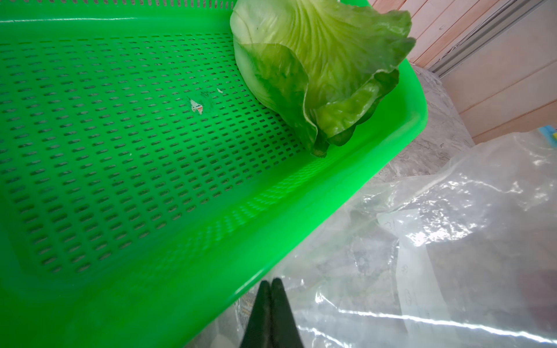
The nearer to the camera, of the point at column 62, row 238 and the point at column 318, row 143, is the point at column 62, row 238.
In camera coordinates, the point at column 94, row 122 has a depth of 14.8 centimeters.
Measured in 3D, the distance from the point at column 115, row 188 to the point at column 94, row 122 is 5.3 centimeters.
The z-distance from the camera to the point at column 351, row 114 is 15.9 centimeters.
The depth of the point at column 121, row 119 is 15.7 centimeters.
